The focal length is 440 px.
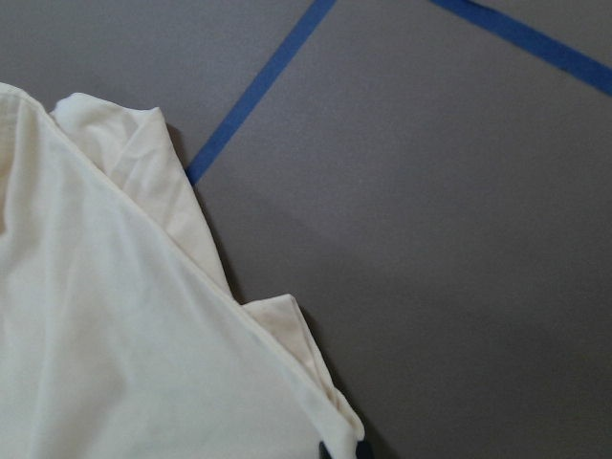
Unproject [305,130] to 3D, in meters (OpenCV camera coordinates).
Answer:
(-0.001, -0.047, 0.212)

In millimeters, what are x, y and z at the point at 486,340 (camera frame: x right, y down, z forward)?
(70, 44, 173)

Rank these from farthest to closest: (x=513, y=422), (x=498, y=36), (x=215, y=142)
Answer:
(x=215, y=142)
(x=498, y=36)
(x=513, y=422)

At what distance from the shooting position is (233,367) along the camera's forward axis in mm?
192

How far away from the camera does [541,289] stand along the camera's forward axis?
0.559 ft

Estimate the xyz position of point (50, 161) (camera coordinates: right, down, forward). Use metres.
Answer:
(-0.143, -0.037, 0.245)

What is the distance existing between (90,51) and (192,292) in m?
0.166

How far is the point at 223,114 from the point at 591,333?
188 mm

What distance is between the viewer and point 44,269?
0.233m

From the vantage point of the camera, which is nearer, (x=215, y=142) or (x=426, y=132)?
(x=426, y=132)

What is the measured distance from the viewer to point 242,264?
20.8cm

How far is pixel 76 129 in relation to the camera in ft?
0.781

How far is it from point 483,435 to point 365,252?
0.083 meters

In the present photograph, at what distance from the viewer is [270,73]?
223 mm

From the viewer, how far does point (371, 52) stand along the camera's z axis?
0.209 meters

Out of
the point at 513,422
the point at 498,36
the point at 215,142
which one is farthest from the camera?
the point at 215,142

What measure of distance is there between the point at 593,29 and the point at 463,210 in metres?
0.093

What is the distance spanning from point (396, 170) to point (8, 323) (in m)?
0.220

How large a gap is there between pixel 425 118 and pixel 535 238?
0.069 meters

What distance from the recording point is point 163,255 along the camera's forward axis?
209mm

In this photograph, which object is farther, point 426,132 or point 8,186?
point 8,186

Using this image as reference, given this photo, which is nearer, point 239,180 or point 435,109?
point 435,109

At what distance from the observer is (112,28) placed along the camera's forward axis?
260mm
